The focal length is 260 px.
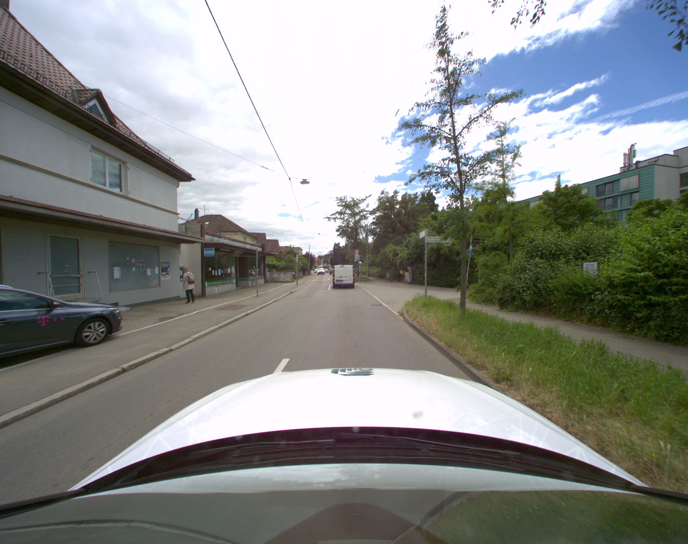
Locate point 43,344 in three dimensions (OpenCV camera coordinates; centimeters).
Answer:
(-582, 140, 491)

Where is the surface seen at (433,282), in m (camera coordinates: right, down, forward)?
(8.09, 1.14, 24.68)

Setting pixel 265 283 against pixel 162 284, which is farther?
pixel 265 283

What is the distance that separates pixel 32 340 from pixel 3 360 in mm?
412

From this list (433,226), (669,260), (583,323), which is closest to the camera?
(669,260)

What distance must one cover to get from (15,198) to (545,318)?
1508 cm

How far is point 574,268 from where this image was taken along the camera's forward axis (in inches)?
290

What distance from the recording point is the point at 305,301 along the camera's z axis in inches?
536

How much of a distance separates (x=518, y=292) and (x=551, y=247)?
5.99 feet

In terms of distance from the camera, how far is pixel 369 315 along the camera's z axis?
8801 mm

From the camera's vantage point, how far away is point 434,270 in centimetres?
2448

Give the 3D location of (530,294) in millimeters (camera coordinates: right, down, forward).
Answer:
(6041, 786, 8544)

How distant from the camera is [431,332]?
18.6 feet

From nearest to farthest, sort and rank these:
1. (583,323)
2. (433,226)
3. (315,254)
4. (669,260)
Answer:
1. (669,260)
2. (583,323)
3. (433,226)
4. (315,254)

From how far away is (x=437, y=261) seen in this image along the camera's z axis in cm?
2408

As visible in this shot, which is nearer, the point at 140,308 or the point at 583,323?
the point at 583,323

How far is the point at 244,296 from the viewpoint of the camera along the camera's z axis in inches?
661

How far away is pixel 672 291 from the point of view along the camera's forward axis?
4844 mm

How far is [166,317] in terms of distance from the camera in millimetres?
9242

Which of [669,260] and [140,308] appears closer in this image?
[669,260]

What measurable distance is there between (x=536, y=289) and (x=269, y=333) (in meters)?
8.40

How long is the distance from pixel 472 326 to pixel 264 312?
8.09 meters

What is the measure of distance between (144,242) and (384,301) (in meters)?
11.1
